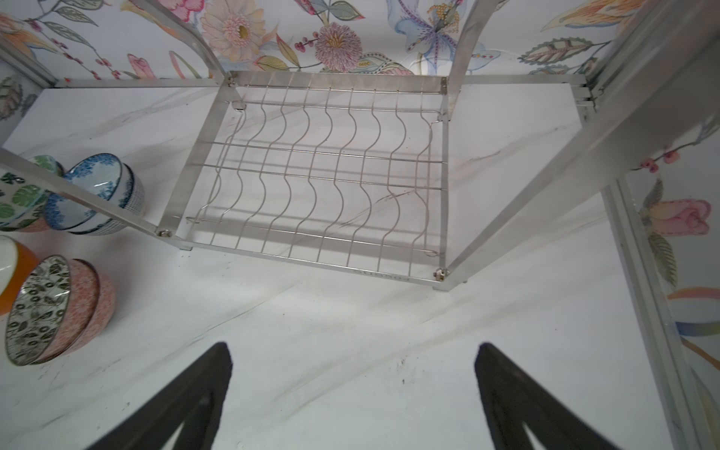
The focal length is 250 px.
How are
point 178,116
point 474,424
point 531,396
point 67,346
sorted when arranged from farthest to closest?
point 178,116 → point 67,346 → point 474,424 → point 531,396

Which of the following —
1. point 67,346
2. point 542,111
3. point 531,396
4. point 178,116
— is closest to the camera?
point 531,396

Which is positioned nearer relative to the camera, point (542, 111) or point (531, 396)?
point (531, 396)

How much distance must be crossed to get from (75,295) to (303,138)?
0.349 metres

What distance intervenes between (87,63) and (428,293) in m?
0.837

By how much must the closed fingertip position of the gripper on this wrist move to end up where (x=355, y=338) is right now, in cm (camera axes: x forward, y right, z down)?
(22.1, 0.4, 9.4)

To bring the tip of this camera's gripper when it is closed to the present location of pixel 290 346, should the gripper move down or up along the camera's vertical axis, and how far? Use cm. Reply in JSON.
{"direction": "down", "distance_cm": 10.5}

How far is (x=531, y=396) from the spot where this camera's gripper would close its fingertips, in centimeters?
5.6

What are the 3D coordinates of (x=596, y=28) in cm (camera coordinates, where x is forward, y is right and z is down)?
(39.9, 39.2, -27.8)

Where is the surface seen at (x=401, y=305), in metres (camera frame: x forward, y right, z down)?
(0.325, 0.064, 0.108)

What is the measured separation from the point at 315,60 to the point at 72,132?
0.510 meters

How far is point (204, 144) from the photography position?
38.5cm

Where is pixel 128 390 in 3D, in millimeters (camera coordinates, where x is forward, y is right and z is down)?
(323, -288, 210)

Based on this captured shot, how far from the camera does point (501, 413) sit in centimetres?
8.2

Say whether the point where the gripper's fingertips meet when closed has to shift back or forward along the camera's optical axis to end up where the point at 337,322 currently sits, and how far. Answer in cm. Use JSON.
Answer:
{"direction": "forward", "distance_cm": 23.1}

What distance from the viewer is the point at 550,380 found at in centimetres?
28.0

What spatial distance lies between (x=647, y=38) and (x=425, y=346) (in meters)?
0.530

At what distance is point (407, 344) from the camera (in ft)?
1.012

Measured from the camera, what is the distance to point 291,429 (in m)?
0.290

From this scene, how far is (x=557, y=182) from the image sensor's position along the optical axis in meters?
0.103

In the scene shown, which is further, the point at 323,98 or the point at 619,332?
the point at 323,98

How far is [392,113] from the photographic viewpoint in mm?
433

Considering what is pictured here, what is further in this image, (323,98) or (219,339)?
(323,98)

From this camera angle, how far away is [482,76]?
0.476 m

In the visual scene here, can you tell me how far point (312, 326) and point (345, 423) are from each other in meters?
0.106

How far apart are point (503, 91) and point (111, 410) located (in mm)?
719

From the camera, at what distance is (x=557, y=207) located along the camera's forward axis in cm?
11.8
